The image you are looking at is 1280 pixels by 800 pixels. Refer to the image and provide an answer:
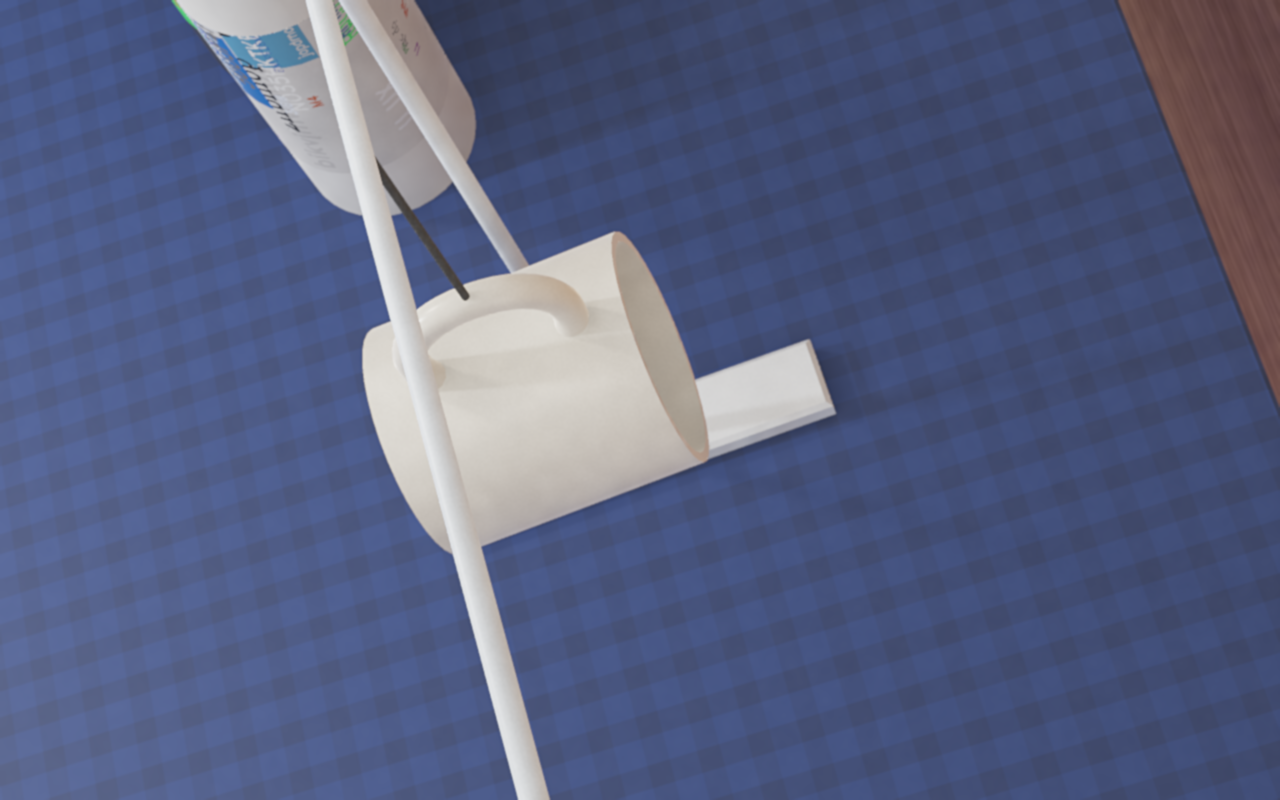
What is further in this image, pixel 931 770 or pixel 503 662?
pixel 931 770

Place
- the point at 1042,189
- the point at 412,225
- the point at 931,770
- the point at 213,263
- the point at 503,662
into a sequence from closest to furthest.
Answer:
the point at 503,662 < the point at 412,225 < the point at 931,770 < the point at 1042,189 < the point at 213,263

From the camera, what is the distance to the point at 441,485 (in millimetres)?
522

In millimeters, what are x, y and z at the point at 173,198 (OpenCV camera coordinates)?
(-201, -87, 1033)

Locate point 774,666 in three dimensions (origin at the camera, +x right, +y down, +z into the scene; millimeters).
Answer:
(50, 100, 897)

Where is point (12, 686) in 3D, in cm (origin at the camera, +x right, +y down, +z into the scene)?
(-25.2, 11.5, 96.3)

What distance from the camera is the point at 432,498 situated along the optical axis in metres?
0.69

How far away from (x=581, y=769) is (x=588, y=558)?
0.273 ft

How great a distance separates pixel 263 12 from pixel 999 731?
1.218ft

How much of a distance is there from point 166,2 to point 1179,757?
1.813 ft

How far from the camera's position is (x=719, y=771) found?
2.908ft

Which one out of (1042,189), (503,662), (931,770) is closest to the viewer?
(503,662)

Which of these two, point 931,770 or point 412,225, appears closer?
point 412,225

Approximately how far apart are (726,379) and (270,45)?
0.707 feet

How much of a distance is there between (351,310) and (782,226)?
182 millimetres

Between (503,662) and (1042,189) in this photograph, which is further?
(1042,189)

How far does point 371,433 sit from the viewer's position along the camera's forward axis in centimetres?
97.0

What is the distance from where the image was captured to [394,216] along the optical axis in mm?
1006

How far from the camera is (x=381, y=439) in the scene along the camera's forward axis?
68.5 cm

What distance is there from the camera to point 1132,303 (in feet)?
3.02

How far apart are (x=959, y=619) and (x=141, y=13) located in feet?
1.53

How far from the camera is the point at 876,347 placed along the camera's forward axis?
3.071 ft

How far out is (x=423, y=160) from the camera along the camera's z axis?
3.214ft
